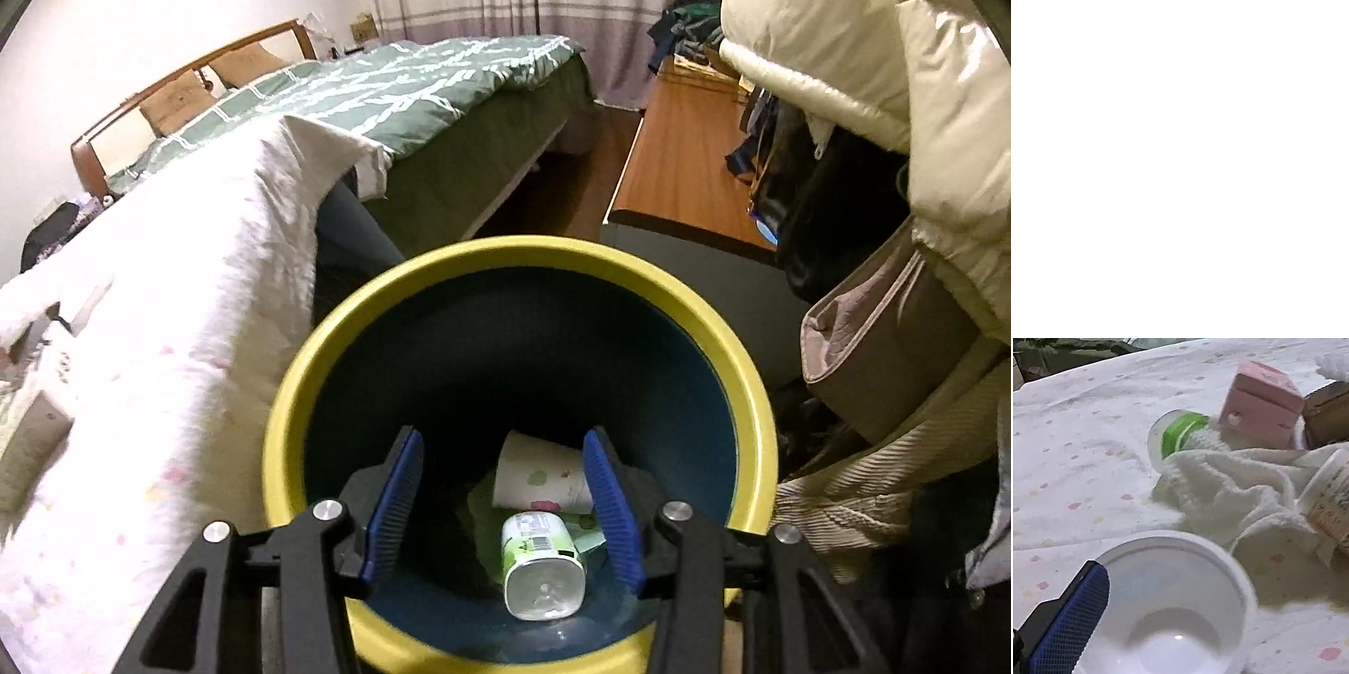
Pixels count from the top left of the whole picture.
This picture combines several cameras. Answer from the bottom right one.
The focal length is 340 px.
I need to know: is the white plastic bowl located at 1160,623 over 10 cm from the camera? yes
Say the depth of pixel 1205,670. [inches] around 6.7 in
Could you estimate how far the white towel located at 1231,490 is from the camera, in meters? around 0.191 m
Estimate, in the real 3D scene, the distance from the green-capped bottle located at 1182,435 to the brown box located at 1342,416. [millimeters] around 120 mm
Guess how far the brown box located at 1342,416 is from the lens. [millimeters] around 225 mm
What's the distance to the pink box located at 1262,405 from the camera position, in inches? around 8.1 in
